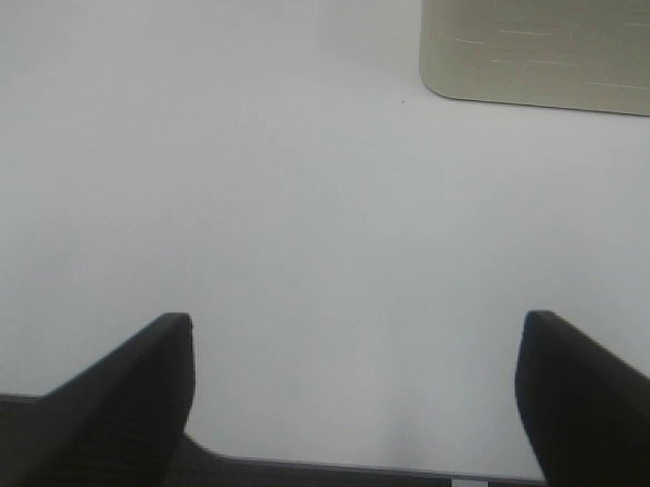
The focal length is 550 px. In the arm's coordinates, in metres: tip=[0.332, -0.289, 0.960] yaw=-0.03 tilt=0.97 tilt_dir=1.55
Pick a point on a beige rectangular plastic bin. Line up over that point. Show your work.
Beige rectangular plastic bin: at (555, 38)
Where the gripper would land: below the picture
Offset right in the picture ≈ 0.143 m
Offset up in the picture ≈ 0.274 m
Picture right, in the arm's axes = (cos(yaw), sin(yaw)) = (cos(-0.03), sin(-0.03)) = (1.000, -0.030)
Picture up, in the arm's axes = (-sin(yaw), cos(yaw)) = (0.030, 1.000)
Move = offset right × picture right + offset up × picture up = 0.143 × (1.000, -0.030) + 0.274 × (0.030, 1.000) = (0.151, 0.270) m
New position = tip + move = (0.332, -0.289) + (0.151, 0.270) = (0.483, -0.019) m
Distance to move = √(0.151² + 0.270²) = 0.309 m
Lined up to begin with (within 0.02 m)? 0.309 ≥ 0.02, so no
